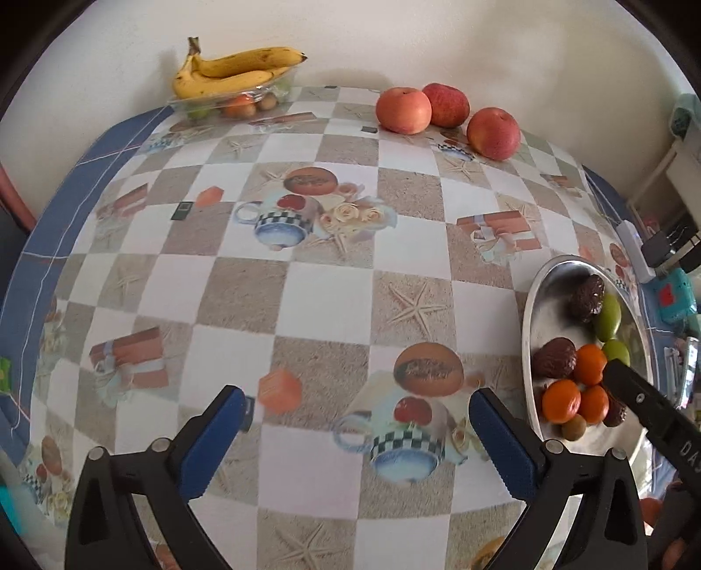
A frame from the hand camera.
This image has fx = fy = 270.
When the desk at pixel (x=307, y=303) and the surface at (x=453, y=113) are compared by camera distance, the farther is the surface at (x=453, y=113).
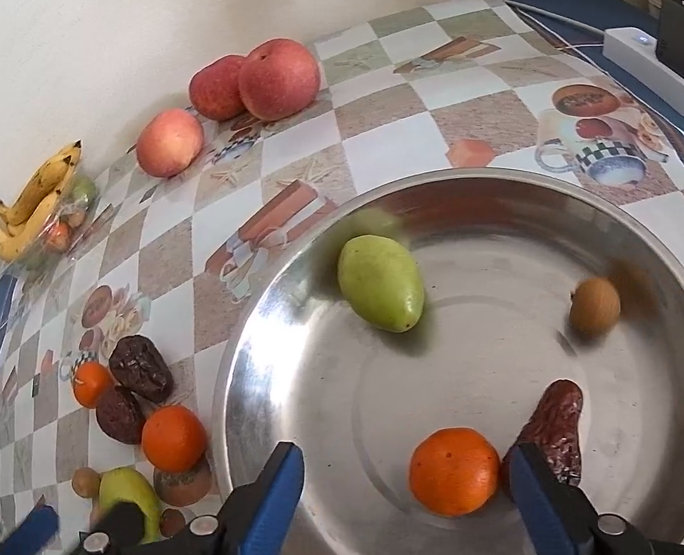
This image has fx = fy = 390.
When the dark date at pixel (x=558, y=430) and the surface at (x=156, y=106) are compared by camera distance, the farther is the surface at (x=156, y=106).
